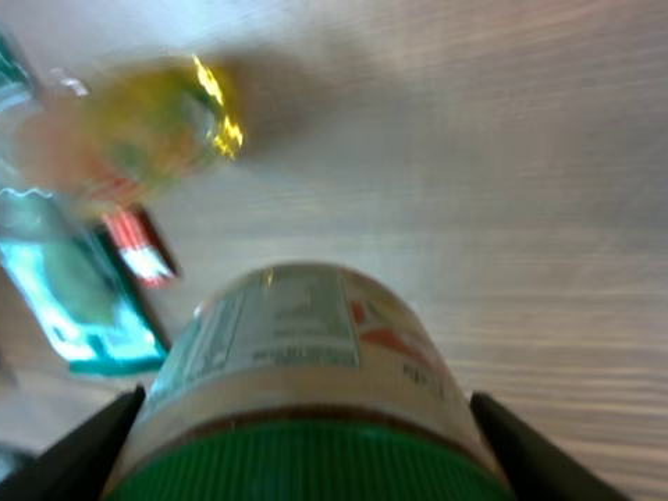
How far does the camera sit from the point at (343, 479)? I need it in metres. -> 0.055 metres.
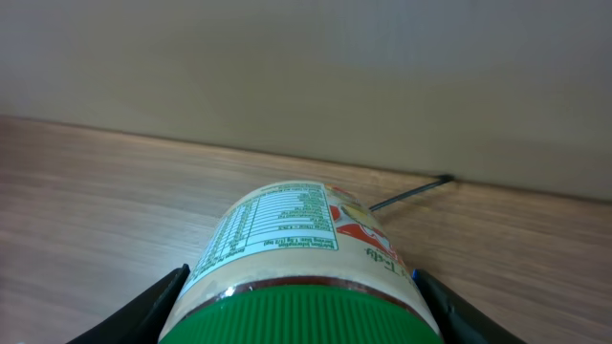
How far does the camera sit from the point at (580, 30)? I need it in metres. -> 0.171 metres.
